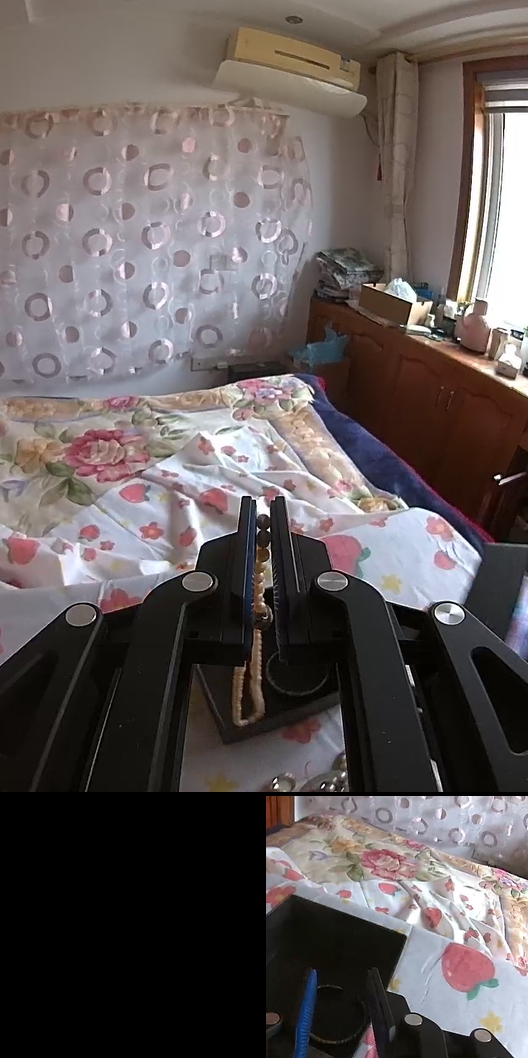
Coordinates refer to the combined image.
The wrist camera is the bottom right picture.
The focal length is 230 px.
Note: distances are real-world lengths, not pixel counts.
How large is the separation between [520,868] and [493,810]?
0.555m

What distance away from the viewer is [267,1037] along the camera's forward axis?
6.0cm

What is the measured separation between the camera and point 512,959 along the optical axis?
0.658 metres

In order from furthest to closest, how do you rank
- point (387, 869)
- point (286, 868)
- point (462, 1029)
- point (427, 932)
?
point (387, 869) > point (286, 868) > point (427, 932) > point (462, 1029)

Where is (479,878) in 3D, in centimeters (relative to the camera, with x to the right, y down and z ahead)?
(42.7, -23.3, 110.1)

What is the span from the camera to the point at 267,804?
37.39 inches

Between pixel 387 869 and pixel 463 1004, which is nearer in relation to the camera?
pixel 463 1004

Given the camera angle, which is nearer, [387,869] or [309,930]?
[309,930]

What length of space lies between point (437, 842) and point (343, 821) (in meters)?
0.978

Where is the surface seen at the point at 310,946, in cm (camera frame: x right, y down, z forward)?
(-9.1, 2.2, 23.4)

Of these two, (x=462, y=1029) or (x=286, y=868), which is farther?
(x=286, y=868)

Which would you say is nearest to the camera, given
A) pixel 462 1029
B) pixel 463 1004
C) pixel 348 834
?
pixel 462 1029

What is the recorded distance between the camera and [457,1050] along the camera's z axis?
0.073m

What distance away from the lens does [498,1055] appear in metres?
0.063

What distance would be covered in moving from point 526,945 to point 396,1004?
871 mm

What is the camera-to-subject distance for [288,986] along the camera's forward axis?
0.650ft

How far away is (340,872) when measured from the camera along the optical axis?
86.7 cm

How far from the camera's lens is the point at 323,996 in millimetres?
202

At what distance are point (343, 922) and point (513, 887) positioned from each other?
3.604ft

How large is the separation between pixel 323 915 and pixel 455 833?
1872 millimetres

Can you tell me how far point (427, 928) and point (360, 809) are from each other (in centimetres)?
158.1

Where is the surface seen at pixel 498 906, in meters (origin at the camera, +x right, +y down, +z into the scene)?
(0.453, -0.084, 0.944)

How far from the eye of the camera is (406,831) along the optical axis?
189.3 cm
